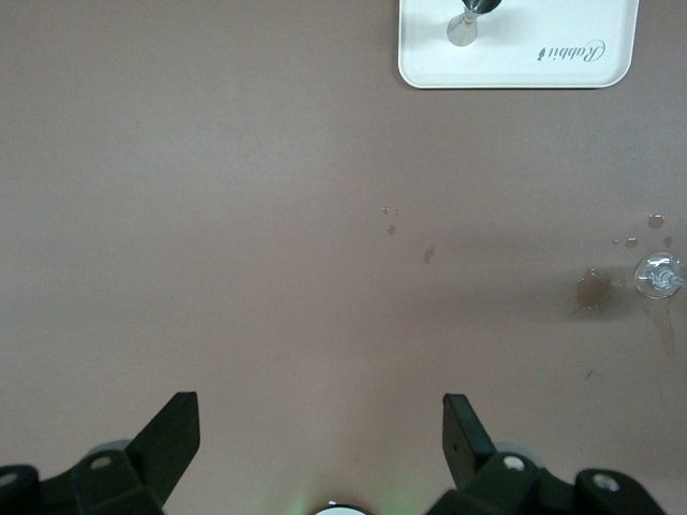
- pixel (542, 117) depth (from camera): 23 in
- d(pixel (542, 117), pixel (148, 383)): 29 in
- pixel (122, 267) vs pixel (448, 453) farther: pixel (122, 267)
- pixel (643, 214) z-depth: 23 in
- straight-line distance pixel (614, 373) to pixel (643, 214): 10 in
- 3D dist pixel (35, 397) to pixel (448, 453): 32 in
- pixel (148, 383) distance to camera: 27 in
